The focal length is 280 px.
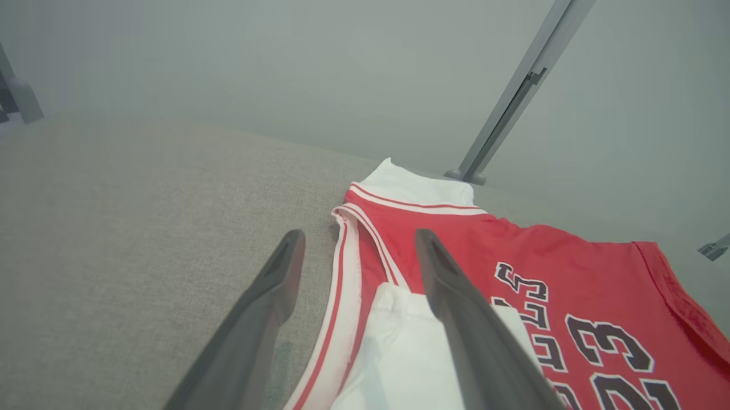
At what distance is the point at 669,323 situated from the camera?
0.266 metres

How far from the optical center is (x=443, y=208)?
0.295m

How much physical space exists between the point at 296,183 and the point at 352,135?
0.389m

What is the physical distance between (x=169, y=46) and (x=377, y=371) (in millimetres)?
646

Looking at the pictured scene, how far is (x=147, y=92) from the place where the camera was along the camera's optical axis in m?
0.554

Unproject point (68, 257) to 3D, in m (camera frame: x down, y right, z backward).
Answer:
(0.027, -0.190, -0.170)

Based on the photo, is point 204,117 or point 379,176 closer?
point 379,176

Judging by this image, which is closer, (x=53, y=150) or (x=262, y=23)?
(x=53, y=150)

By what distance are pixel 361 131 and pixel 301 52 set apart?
0.643 ft

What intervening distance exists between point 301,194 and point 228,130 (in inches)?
5.79

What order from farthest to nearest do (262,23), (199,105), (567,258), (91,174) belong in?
(199,105), (262,23), (567,258), (91,174)

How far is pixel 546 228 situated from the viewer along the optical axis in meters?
0.312

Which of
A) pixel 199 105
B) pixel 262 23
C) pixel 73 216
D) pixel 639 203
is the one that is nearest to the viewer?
pixel 73 216

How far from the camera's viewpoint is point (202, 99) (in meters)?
0.570

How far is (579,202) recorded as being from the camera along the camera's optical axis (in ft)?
2.626

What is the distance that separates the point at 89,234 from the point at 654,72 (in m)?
0.941

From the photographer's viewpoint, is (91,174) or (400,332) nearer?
(400,332)

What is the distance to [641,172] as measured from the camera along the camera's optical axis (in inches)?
28.75

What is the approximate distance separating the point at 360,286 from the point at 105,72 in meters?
0.686

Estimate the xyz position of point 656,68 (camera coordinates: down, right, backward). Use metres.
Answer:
(-0.312, 0.613, -0.550)

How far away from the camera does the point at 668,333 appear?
255 mm

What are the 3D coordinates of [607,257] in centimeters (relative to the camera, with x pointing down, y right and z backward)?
(4.8, 27.8, -31.1)

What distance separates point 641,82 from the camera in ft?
1.875
